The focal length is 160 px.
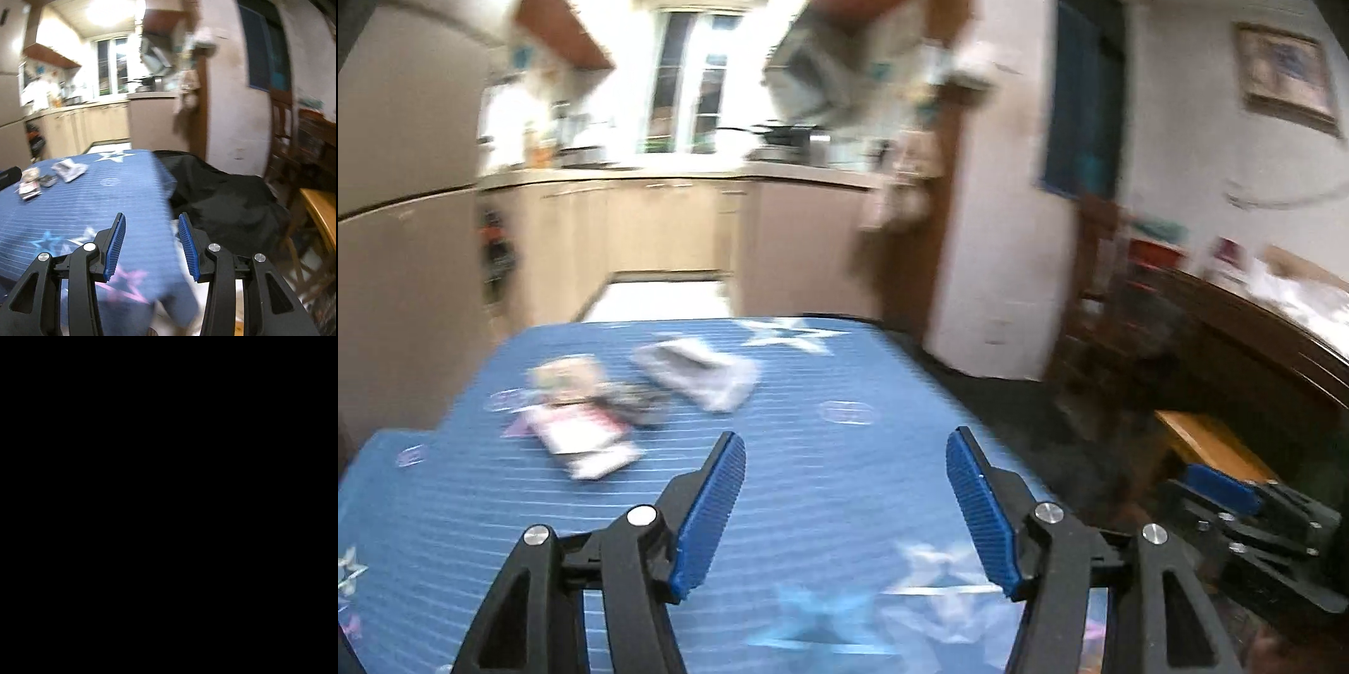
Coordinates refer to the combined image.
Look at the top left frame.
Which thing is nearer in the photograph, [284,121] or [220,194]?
[220,194]

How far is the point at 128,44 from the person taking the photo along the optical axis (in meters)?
2.49

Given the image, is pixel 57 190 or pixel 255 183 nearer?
pixel 57 190

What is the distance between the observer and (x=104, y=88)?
9.293ft

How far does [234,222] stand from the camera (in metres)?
0.69

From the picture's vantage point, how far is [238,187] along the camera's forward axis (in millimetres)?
1035

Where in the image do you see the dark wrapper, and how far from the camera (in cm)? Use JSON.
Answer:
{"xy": [47, 180], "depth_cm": 36.2}

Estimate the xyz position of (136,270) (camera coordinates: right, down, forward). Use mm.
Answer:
(-37, 132, 171)

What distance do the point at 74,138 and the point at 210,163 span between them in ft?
5.78

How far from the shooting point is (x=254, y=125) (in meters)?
1.17

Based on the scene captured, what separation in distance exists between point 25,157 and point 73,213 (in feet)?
3.16

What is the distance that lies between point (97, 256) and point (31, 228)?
0.914 ft

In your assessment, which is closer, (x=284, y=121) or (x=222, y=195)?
(x=222, y=195)

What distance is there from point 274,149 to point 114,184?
4.594ft

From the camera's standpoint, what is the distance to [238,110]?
1.09 metres

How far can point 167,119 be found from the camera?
4.293 ft

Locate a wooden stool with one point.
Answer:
(329,222)

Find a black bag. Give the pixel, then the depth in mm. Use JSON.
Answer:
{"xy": [225, 196], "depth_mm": 886}

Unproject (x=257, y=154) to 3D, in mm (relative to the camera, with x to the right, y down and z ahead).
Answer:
(811, -129, 1282)

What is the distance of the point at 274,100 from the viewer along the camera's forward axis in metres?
1.08

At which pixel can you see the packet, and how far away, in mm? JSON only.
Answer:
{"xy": [68, 169], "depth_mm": 404}
